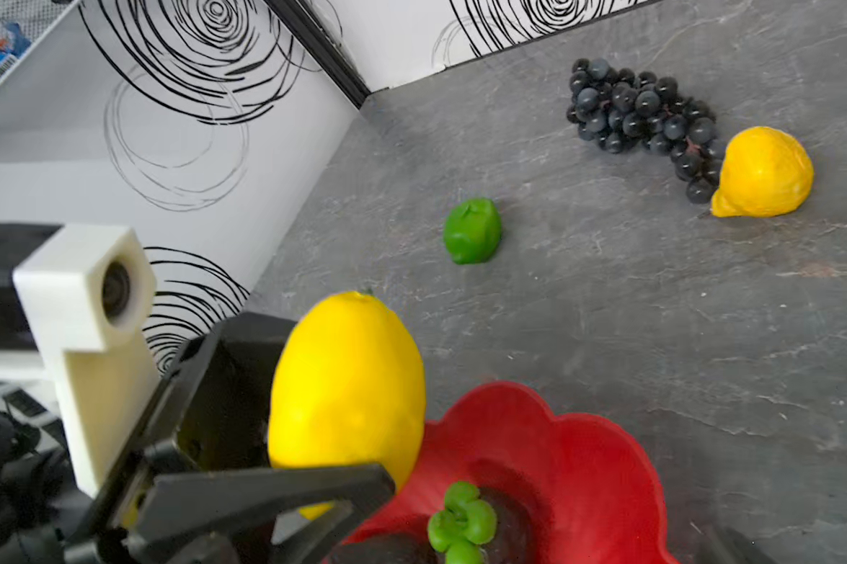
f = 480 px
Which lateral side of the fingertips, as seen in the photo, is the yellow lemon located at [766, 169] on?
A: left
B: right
B

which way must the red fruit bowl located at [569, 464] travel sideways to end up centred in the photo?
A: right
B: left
B

